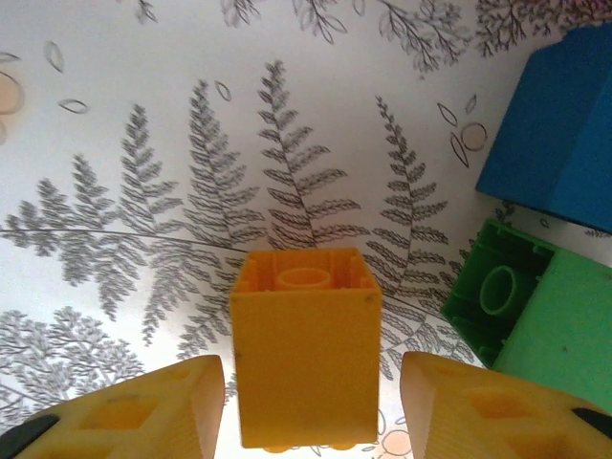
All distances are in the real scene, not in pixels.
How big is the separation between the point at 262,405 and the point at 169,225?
0.179ft

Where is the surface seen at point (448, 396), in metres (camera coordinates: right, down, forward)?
(0.025, 0.030, 0.067)

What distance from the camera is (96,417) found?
2.53 inches

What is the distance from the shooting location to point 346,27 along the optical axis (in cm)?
9.4

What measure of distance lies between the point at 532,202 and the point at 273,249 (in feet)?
0.213

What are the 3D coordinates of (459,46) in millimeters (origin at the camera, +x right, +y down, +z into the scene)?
(39, -47, 96)

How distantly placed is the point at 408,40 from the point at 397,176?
0.114 ft

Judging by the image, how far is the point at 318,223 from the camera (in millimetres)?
106

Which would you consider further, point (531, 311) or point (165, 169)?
point (165, 169)

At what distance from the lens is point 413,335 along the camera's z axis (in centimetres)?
11.4

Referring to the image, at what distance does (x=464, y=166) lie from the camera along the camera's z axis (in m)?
0.103

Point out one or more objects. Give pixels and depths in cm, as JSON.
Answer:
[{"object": "blue brick", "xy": [558, 133], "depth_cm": 7.8}, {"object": "orange brick", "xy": [303, 335], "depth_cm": 7.7}]

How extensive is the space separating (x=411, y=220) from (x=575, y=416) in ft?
0.191

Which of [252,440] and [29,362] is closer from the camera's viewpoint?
[252,440]

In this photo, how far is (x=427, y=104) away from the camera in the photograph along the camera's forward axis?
0.099 m

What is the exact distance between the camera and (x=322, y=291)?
7.6 cm

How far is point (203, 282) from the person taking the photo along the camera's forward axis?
108 mm
